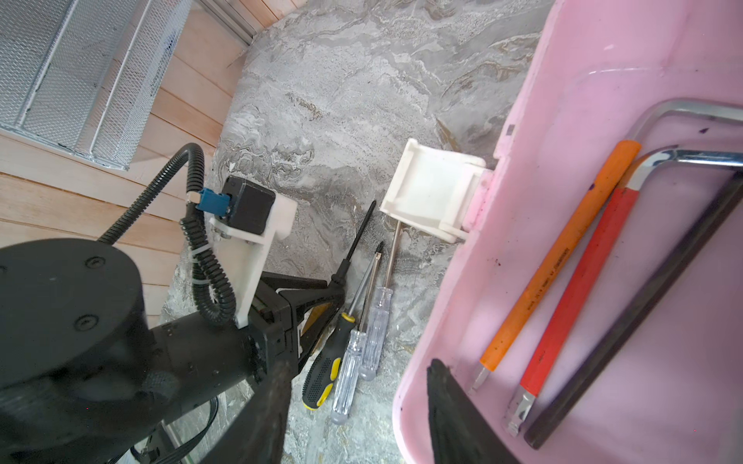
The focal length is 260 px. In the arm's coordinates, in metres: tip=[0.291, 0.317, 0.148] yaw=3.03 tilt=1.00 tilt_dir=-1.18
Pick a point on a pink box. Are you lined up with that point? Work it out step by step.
Pink box: at (564, 101)
Going straight down, the gripper lands at: (420, 360)
Error right in the picture ≈ 0.103 m
Error up in the picture ≈ 0.160 m
Picture right, in the arm's axes = (cos(yaw), sin(yaw)) = (cos(3.03), sin(3.03)) = (-0.994, 0.111)
Picture up, in the arm's axes = (-sin(yaw), cos(yaw)) = (-0.111, -0.994)
Move = error right · picture right + error up · picture up = 0.103 · (-0.994, 0.111) + 0.160 · (-0.111, -0.994) = (-0.120, -0.148) m
Target = tip + move = (0.291, 0.317) + (-0.120, -0.148) = (0.171, 0.169) m
Distance to move = √((-0.120)² + (-0.148)²) = 0.191 m
Lined up (within 0.02 m)? 0.191 ≥ 0.02, so no
